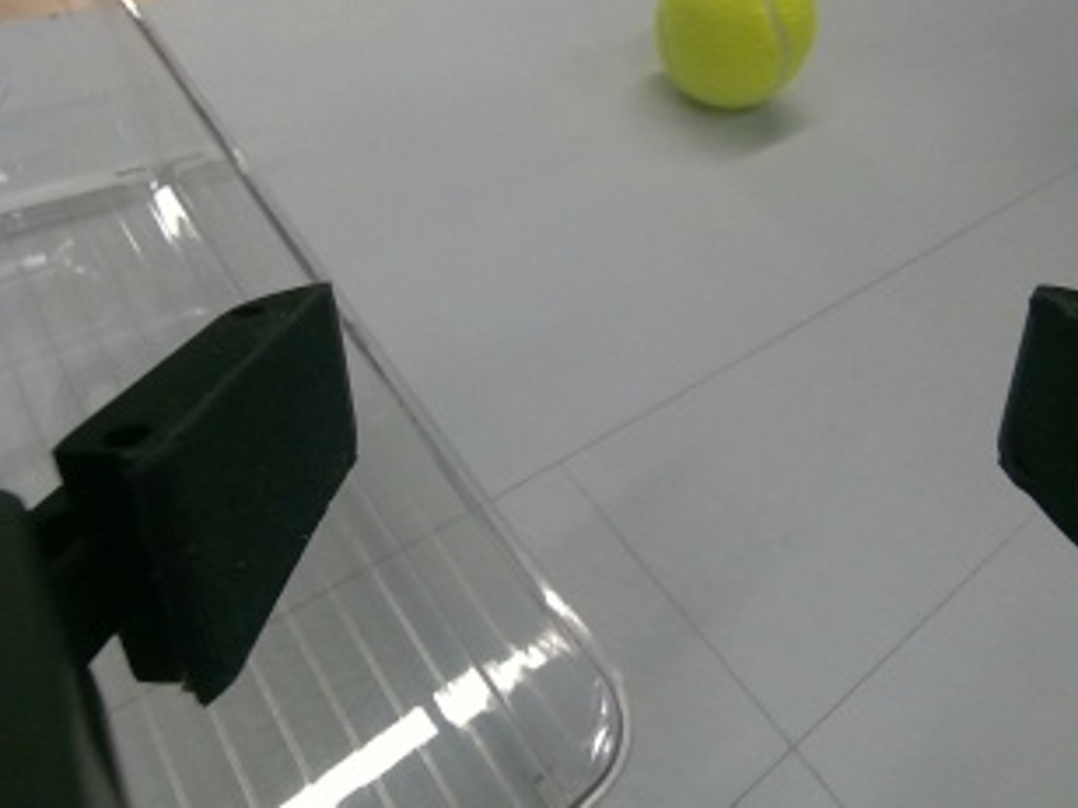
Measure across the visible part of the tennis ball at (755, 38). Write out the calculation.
True span ≈ 6.0 cm
Edges: (659, 38), (810, 38)
Span in pixels = 810 − 659 = 151 px
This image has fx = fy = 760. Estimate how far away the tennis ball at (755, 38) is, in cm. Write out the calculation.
Distance from the camera = focal length × true span / span in pixels = 760 × 6.0 / 151 = 30.2 cm
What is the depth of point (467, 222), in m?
0.26
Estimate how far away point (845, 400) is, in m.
0.24
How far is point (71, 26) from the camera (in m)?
0.31
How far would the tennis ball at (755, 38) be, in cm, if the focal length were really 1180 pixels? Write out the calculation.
Distance from the camera = focal length × true span / span in pixels = 1180 × 6.0 / 151 = 46.9 cm
